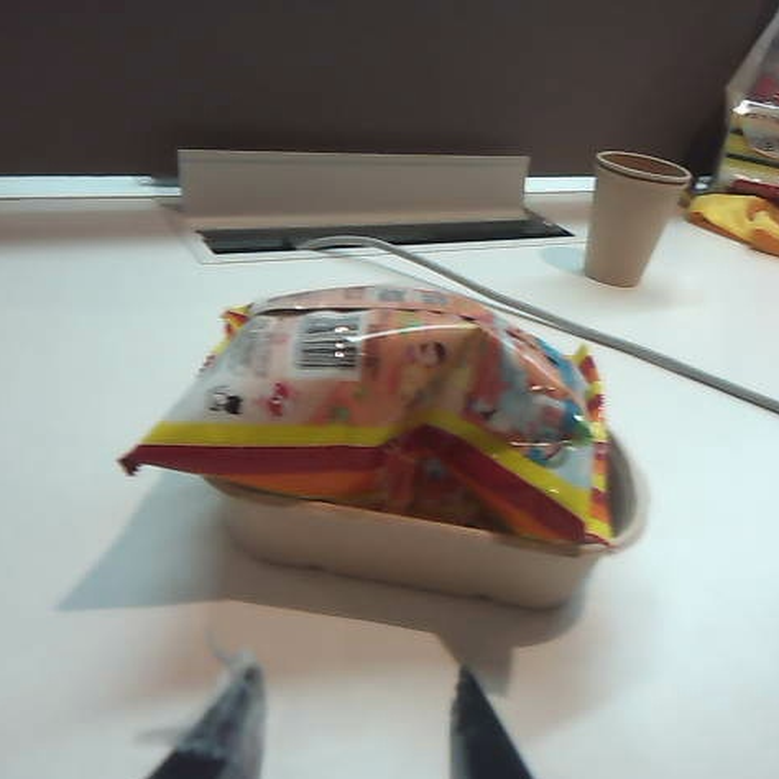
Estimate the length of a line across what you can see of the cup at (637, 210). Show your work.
Actual span ~ 11.6 cm
Edge pixels: (626, 287), (645, 155)
Span in the image = sqrt((645 - 626)**2 + (287 - 155)**2) = 133 px
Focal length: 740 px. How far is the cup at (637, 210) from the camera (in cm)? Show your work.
Depth = focal length * actual span / span in the image = 740 * 11.6 / 133 = 64.5 cm
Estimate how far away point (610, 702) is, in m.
0.28
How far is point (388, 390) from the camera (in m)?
0.26
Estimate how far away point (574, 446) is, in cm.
25.8
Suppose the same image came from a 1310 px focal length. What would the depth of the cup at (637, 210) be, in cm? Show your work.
Depth = focal length * actual span / span in the image = 1310 * 11.6 / 133 = 114.3 cm
